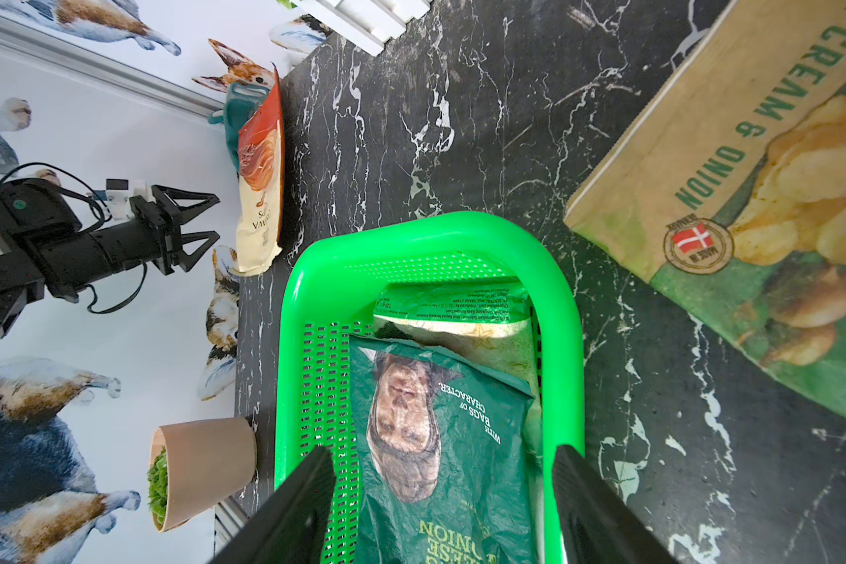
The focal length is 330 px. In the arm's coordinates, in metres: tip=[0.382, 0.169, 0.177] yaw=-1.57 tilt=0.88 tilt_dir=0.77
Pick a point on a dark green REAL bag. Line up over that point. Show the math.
Dark green REAL bag: at (439, 411)
Going straight down, the gripper lands at: (546, 410)
Offset right in the picture ≈ -0.106 m
Offset up in the picture ≈ -0.028 m
Picture right, in the arm's axes = (cos(yaw), sin(yaw)) = (cos(-1.57), sin(-1.57)) = (0.001, -1.000)
Picture up, in the arm's axes = (-sin(yaw), cos(yaw)) = (1.000, 0.001)
Move = offset right × picture right + offset up × picture up = -0.106 × (0.001, -1.000) + (-0.028) × (1.000, 0.001) = (-0.028, 0.106) m
Goal = tip + move = (0.382, 0.169) + (-0.028, 0.106) = (0.354, 0.275) m
Length of the move = √((-0.028)² + 0.106²) = 0.110 m
Lined up before moving (within 0.02 m)? 0.110 ≥ 0.02, so no
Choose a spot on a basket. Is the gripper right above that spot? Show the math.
Basket: at (465, 245)
Going straight down, the gripper lands at: (546, 410)
Offset right in the picture ≈ -0.043 m
Offset up in the picture ≈ 0.075 m
Picture right, in the arm's axes = (cos(yaw), sin(yaw)) = (cos(-1.57), sin(-1.57)) = (0.001, -1.000)
Picture up, in the arm's axes = (-sin(yaw), cos(yaw)) = (1.000, 0.001)
Move = offset right × picture right + offset up × picture up = -0.043 × (0.001, -1.000) + 0.075 × (1.000, 0.001) = (0.075, 0.043) m
Goal = tip + move = (0.382, 0.169) + (0.075, 0.043) = (0.457, 0.212) m
Length of the move = √(0.075² + 0.043²) = 0.086 m
Lined up (within 0.02 m)? 0.086 ≥ 0.02, so no
